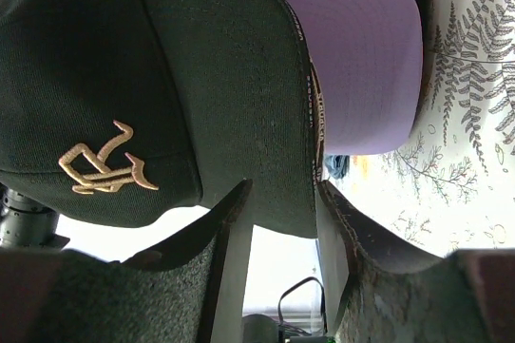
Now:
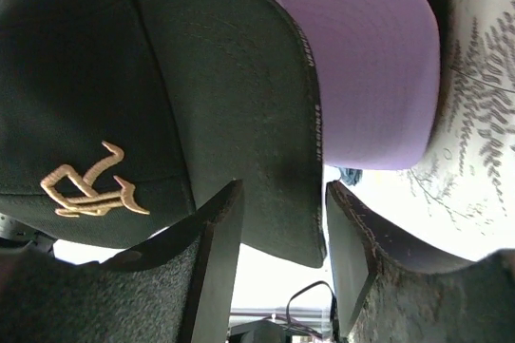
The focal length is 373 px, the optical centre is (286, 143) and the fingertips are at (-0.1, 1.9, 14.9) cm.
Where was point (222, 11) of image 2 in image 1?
out of view
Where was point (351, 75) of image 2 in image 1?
[343, 57]
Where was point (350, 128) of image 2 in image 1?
[342, 107]
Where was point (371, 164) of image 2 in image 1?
[362, 146]
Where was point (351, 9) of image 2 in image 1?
out of view
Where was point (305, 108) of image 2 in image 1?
[297, 79]
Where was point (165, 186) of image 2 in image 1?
[172, 162]
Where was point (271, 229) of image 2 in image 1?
[271, 198]
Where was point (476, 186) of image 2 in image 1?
[459, 152]
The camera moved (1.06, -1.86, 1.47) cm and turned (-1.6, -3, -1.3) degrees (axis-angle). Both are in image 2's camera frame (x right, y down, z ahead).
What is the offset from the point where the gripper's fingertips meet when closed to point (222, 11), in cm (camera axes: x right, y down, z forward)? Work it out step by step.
Same point in image 1: out of view, so can't triangulate
Estimated depth: about 15.1 cm
Right of the camera = (x - centre x) * depth / focal length = (222 - 286) * 15.1 / 373 = -2.6 cm
Down from the camera = (y - centre y) * depth / focal length = (11 - 143) * 15.1 / 373 = -5.3 cm
Offset = (right, down, depth) - fingertips = (-2.6, -5.3, 15.1) - (-0.1, 1.9, 14.9) = (-2.5, -7.2, 0.2) cm
Between the fingers? no
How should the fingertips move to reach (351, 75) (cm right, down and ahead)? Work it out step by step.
Same point in image 1: (343, 57)
Lens distortion: small
Corrected for the turn = (343, 57) rotated by (1.6, 3, 1.3) degrees = (366, 47)
Parallax in y = 47 - 75 = -28 px
Pixels from centre = 47 - 143 = -96 px
Depth = (focal length * move down - pixels from centre * move ahead) / parallax = (373 * (-1.86) - (-96) * 1.47) / (-28) = (-693.78 - (-141.12)) / (-28) = -552.66 / (-28) = 19.7 cm
Right of the camera = (x - centre x) * depth / focal length = (351 - 286) * 19.7 / 373 = 3.4 cm
Down from the camera = (y - centre y) * depth / focal length = (75 - 143) * 19.7 / 373 = -3.6 cm
Offset = (right, down, depth) - fingertips = (3.4, -3.6, 19.7) - (-0.1, 1.9, 14.9) = (3.5, -5.5, 4.8) cm
Between the fingers? no
